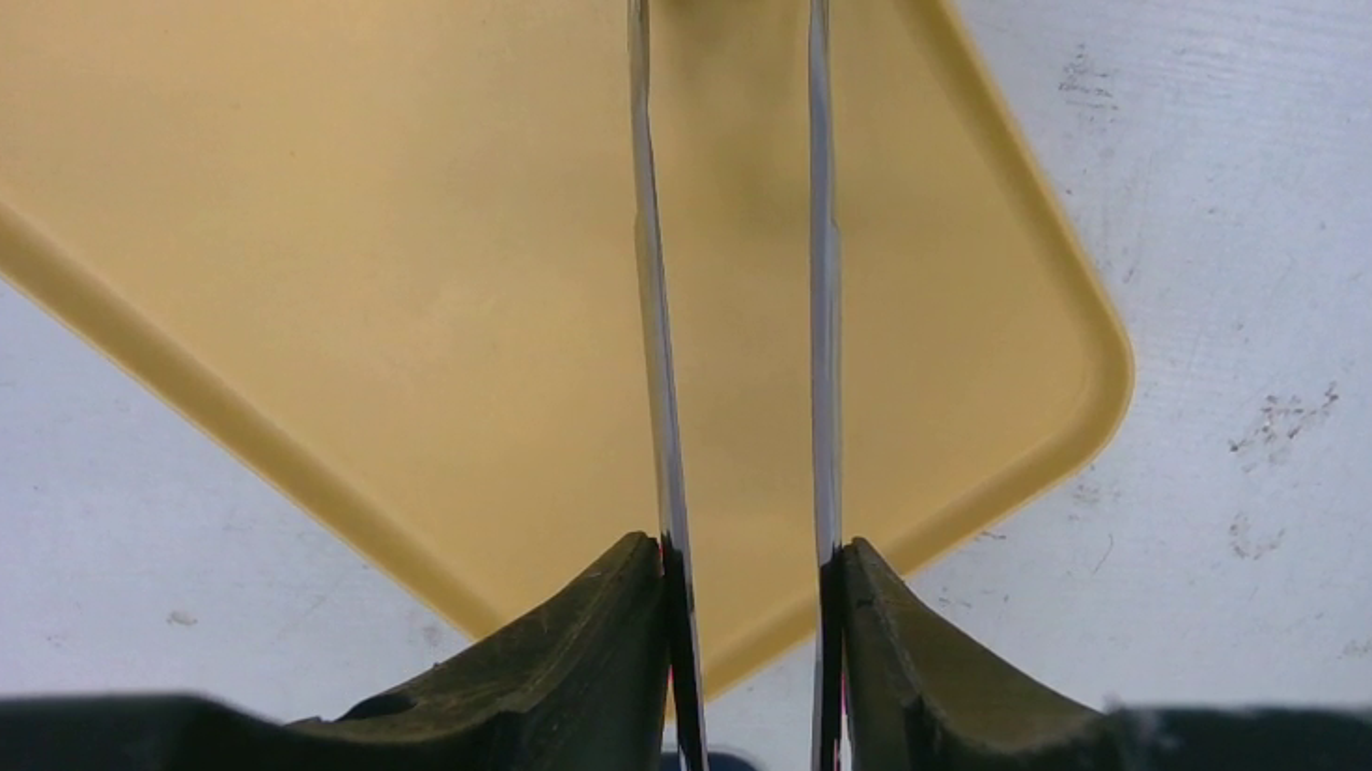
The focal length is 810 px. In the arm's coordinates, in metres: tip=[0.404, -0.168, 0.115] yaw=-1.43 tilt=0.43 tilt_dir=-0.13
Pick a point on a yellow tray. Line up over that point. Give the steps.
Yellow tray: at (312, 191)
Going straight down, the gripper lands at: (723, 361)
Offset right in the image ≈ -0.105 m
Offset up in the image ≈ 0.051 m
Image right, in the arm's axes = (cos(yaw), sin(yaw)) = (cos(-1.43), sin(-1.43)) = (0.140, -0.990)
Image up, in the arm's axes = (-sin(yaw), cos(yaw)) = (0.990, 0.140)
Move = offset right × image right + offset up × image up = -0.105 × (0.140, -0.990) + 0.051 × (0.990, 0.140) = (0.036, 0.111) m
Goal = tip + move = (0.404, -0.168) + (0.036, 0.111) = (0.440, -0.057) m
Distance to move = √(0.036² + 0.111²) = 0.117 m
Lined up before the move (within 0.02 m)? 0.117 ≥ 0.02, so no
